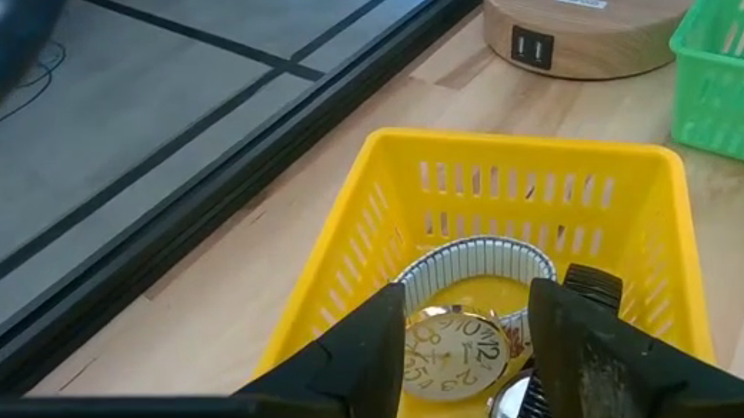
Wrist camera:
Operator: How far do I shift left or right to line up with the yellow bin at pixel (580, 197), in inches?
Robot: Approximately 1.8 in to the right.
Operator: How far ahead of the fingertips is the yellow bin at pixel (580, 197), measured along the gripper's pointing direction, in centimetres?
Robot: 7.1 cm from the fingertips.
